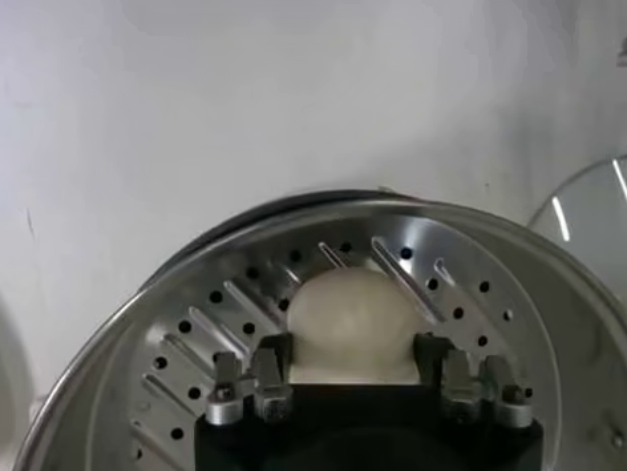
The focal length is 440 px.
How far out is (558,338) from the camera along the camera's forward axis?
252mm

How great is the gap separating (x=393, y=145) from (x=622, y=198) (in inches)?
9.71

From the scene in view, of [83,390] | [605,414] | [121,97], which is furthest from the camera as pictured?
[121,97]

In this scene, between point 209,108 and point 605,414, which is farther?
point 209,108

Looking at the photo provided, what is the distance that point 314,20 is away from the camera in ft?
1.201

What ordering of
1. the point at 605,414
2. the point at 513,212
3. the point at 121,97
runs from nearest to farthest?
the point at 605,414 < the point at 121,97 < the point at 513,212

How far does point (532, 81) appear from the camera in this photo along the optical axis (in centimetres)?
39.8

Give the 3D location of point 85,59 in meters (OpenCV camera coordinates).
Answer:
(-0.177, -0.137, 0.346)

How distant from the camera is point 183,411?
237 mm

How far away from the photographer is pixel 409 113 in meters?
0.386

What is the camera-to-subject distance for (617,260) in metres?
0.430

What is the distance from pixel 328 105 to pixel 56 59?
215 millimetres

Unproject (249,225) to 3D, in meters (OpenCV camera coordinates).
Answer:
(-0.025, -0.004, 0.173)

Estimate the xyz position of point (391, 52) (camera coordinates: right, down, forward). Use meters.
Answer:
(0.068, -0.159, 0.377)

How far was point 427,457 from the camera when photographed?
0.124 m

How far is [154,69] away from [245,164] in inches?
4.00

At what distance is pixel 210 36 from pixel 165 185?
12.6 cm

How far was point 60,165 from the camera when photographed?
352 mm

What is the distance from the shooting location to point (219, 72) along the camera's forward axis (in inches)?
14.20

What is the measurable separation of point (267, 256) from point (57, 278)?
22.5cm

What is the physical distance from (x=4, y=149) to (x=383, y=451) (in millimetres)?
363

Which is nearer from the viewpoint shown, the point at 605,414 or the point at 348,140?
the point at 605,414
